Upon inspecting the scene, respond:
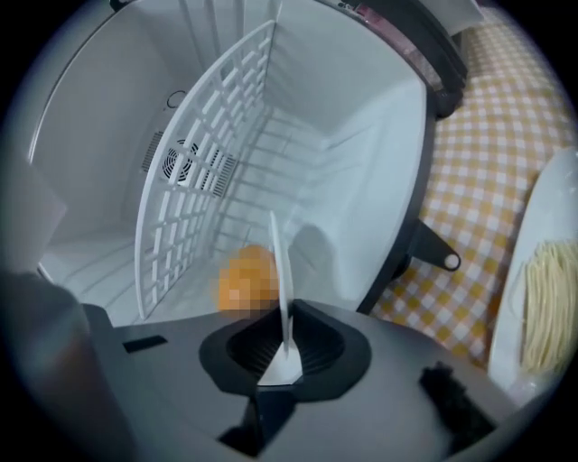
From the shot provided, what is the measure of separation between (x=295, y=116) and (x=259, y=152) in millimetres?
105

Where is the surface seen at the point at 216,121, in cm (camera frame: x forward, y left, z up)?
(12.0, 8.4, 12.4)

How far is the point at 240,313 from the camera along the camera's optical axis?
7.5 centimetres

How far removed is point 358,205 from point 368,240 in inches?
1.50

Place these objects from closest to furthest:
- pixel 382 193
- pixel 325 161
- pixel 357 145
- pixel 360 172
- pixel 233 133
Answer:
pixel 382 193 < pixel 360 172 < pixel 357 145 < pixel 233 133 < pixel 325 161

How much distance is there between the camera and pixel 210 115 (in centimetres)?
19.6

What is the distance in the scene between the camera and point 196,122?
3.61 inches

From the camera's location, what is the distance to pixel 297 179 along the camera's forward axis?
26.5cm

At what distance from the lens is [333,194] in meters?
0.169

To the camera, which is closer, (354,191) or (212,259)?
(354,191)

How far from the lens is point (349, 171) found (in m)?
0.152

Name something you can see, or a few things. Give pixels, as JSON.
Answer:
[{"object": "wire shelf", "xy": [208, 180]}, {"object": "plate", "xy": [281, 271]}, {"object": "orange food", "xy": [246, 278]}]

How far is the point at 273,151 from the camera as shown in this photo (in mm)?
244

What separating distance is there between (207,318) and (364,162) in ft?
0.631

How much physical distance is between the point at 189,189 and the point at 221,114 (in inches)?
3.79

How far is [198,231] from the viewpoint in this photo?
0.704 ft

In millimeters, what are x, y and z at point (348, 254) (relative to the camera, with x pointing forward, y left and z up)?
(114, -52, -22)

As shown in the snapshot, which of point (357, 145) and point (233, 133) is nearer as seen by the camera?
point (357, 145)
